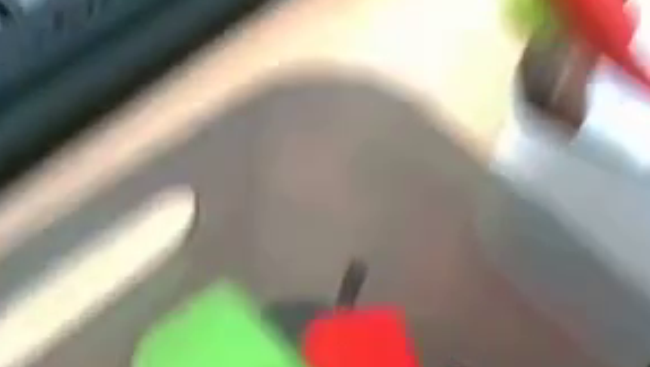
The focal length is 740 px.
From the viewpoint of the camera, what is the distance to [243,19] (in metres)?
0.268

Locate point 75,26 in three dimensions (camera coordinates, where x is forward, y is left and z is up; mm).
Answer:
(235, 69, 44)

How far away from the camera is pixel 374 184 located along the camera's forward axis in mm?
223

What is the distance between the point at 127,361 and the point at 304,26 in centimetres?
13.3

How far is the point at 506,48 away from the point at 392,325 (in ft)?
0.447

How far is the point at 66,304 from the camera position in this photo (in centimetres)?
19.9

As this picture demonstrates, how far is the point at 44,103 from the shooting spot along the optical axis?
21.8cm

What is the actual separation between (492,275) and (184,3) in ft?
0.419

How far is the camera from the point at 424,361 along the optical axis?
20.5 cm

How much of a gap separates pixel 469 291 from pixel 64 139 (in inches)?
4.79

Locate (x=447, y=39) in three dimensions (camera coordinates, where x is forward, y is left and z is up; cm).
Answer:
(27.9, -4.7, 5.4)

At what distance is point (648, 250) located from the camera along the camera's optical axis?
0.554 feet

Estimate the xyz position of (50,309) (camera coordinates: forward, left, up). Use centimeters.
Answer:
(19.8, 6.6, -3.2)

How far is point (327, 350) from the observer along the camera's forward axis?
18.3 centimetres

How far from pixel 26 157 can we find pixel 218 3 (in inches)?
3.02

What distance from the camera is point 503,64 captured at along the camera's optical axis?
0.276 metres

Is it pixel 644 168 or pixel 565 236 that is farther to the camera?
pixel 565 236

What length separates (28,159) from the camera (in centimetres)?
21.7
